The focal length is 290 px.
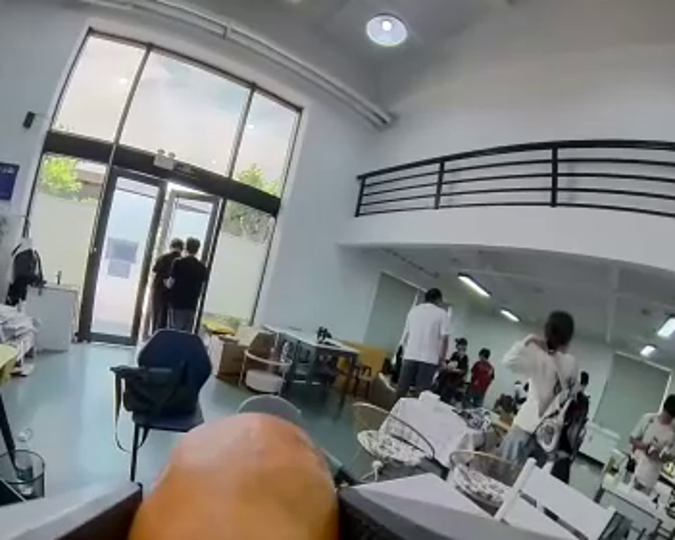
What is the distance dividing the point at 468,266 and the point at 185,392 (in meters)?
4.881

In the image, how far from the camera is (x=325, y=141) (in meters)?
5.076

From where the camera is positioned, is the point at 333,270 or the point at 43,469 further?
the point at 333,270

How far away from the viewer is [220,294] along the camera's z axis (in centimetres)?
418.4

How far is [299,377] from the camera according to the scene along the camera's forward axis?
11.555 ft

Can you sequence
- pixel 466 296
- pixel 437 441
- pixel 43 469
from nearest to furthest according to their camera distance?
pixel 43 469 → pixel 437 441 → pixel 466 296

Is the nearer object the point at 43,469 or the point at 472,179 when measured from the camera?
the point at 43,469

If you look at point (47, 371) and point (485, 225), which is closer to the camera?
point (47, 371)

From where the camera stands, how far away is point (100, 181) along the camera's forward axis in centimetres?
308.2

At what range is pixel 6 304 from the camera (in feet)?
6.208

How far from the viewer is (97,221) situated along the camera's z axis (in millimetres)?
3014

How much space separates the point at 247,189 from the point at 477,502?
4.507 meters

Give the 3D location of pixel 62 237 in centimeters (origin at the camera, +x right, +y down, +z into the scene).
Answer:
(-337.7, -67.0, 272.9)

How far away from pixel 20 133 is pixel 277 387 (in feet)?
14.868

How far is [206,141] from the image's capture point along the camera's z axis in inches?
158.65

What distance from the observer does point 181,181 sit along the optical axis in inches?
147.65

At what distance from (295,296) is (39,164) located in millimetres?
4174

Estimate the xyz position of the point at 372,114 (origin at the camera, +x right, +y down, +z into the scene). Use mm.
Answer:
(699, -2746, 5298)

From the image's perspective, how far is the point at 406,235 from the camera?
4.349 m

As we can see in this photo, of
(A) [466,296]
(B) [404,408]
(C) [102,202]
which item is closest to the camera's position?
(B) [404,408]

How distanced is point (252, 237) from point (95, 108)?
9.719ft

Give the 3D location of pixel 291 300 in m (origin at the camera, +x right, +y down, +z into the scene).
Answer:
(-0.724, 0.479, 4.666)

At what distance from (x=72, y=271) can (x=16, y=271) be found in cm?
84.0
